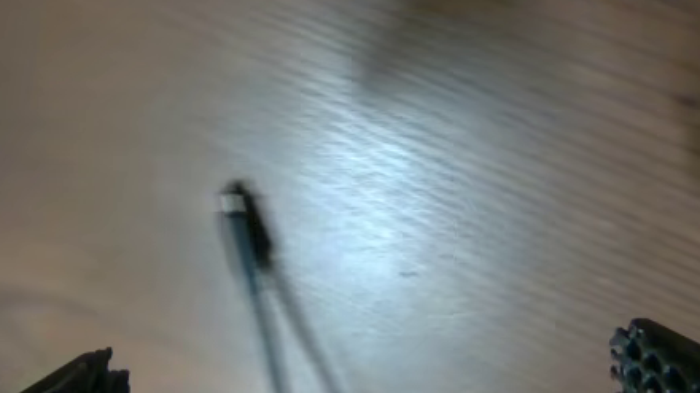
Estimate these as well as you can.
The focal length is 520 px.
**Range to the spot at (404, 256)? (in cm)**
The depth is 16.0 centimeters.

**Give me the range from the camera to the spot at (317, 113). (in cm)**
It's 14.7 centimeters away.

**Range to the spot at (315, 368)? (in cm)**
Approximately 19.7 centimeters.

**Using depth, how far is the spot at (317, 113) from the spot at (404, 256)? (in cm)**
Close to 5.2 centimeters.

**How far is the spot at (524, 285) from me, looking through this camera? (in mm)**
It's 152 millimeters away.

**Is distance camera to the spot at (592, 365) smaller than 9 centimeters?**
No.

